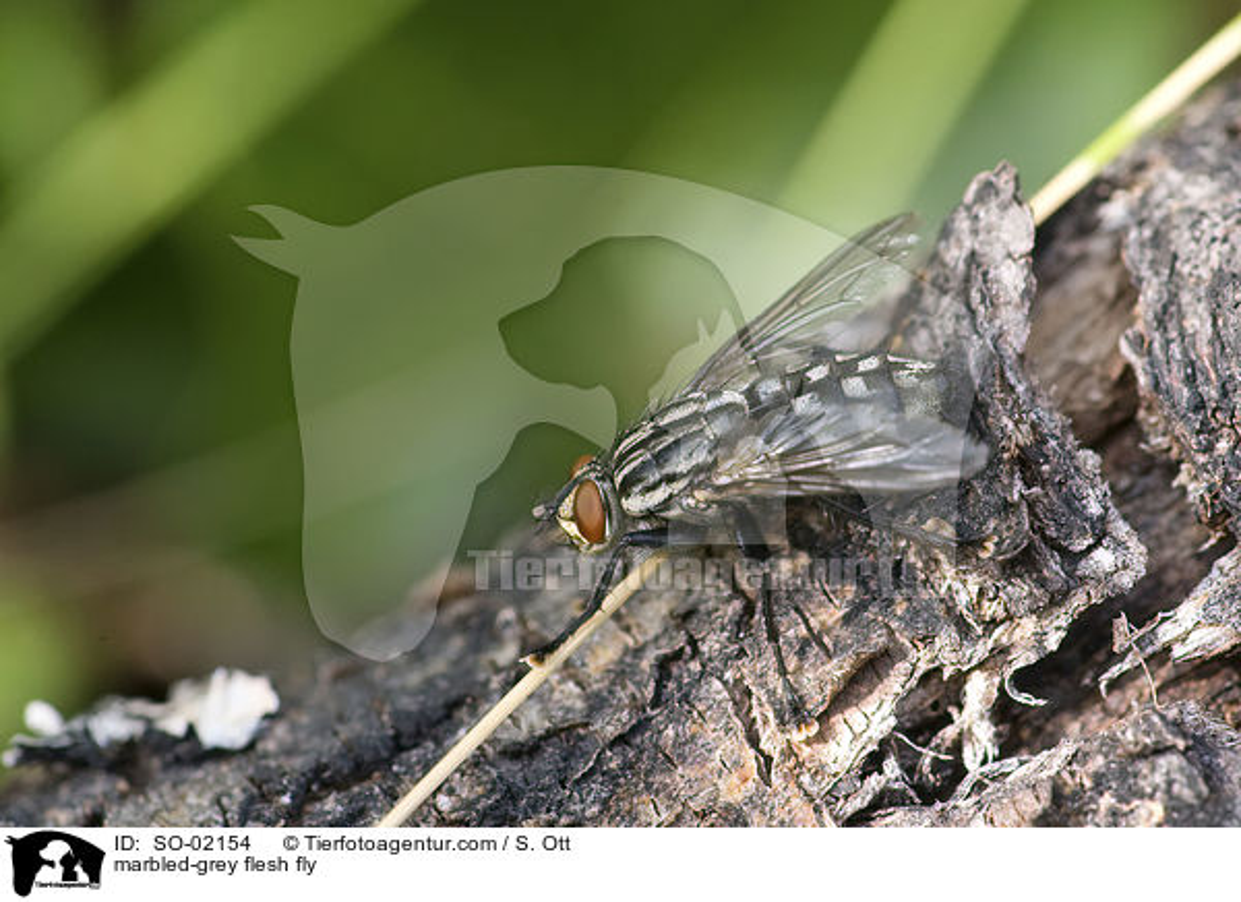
From the camera, how far is the marbled-grey flesh fly at pixel (772, 433)?
around 4.4 centimetres
